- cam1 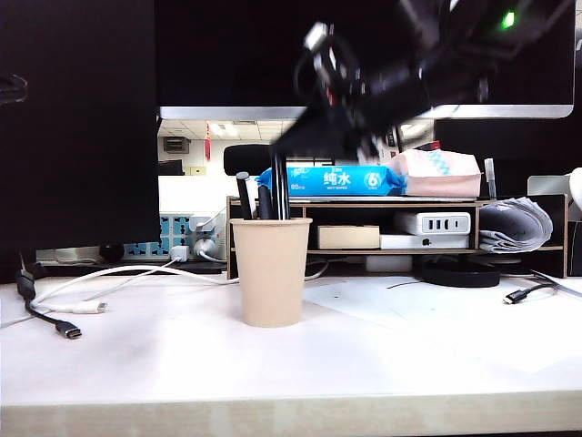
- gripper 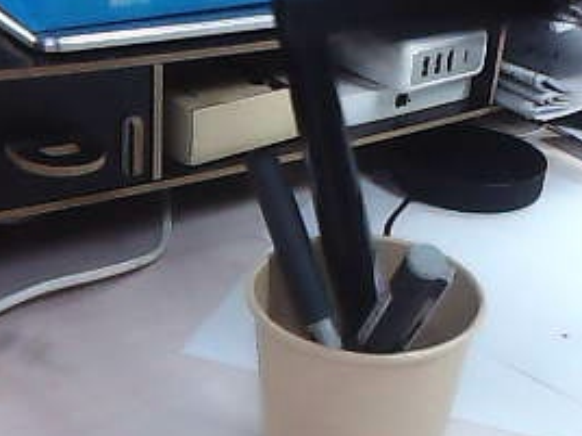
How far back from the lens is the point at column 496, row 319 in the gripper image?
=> I'd estimate 0.469 m.
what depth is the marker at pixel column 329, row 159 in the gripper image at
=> Around 0.306 m.
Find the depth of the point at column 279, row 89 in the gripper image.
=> 0.525 m.
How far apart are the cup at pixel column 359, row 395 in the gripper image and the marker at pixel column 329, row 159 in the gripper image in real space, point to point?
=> Just about 0.072 m.
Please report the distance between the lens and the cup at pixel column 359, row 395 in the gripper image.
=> The camera is 0.293 m from the cup at pixel column 359, row 395 in the gripper image.
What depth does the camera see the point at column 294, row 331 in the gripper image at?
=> 0.313 m, roughly.
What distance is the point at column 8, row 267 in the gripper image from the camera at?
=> 0.491 m from the camera.
